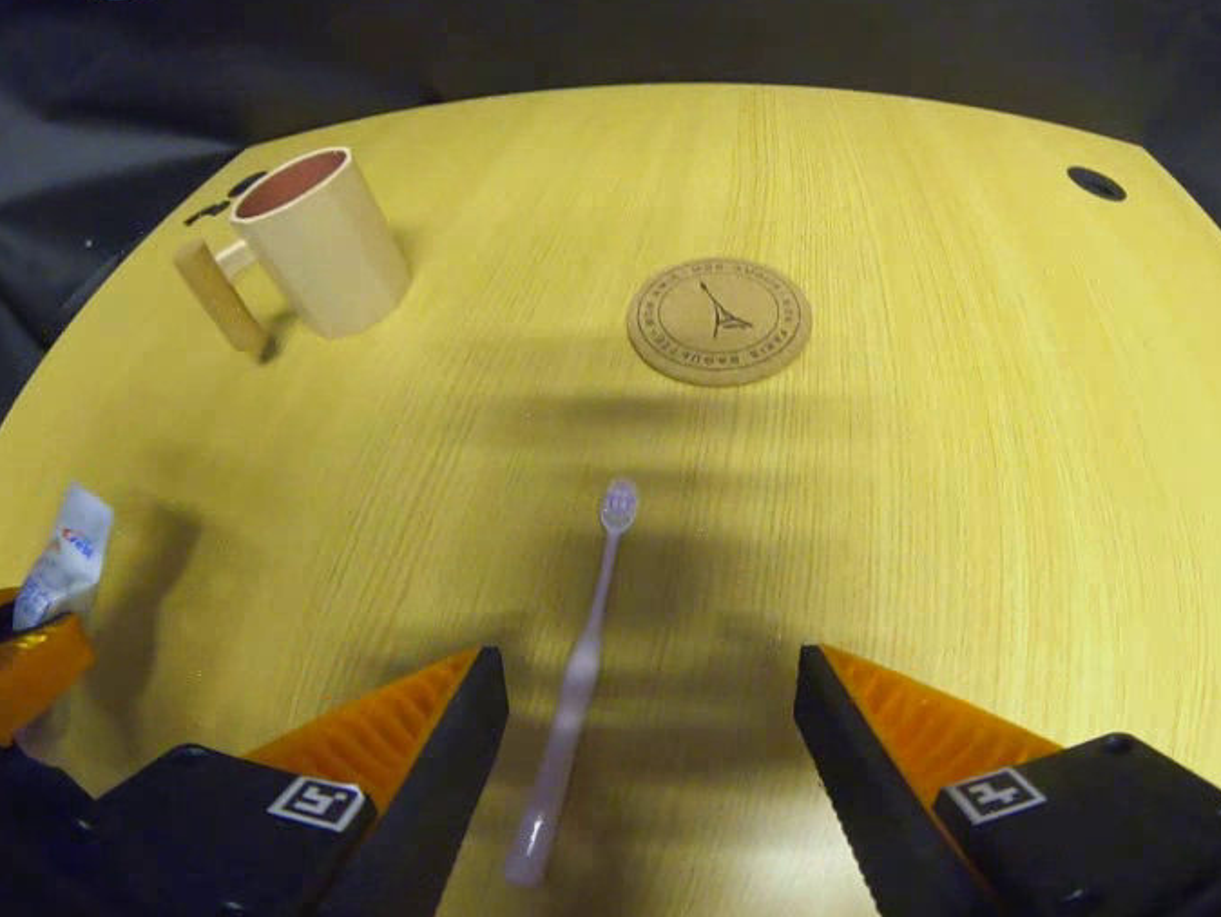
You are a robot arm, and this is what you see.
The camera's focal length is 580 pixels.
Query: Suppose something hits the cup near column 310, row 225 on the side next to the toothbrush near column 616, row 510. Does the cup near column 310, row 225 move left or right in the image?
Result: Left
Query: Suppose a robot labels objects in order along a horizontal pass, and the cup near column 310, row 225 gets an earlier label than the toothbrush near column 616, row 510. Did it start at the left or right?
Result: Left
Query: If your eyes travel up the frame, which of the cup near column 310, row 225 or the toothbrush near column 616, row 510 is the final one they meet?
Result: The cup
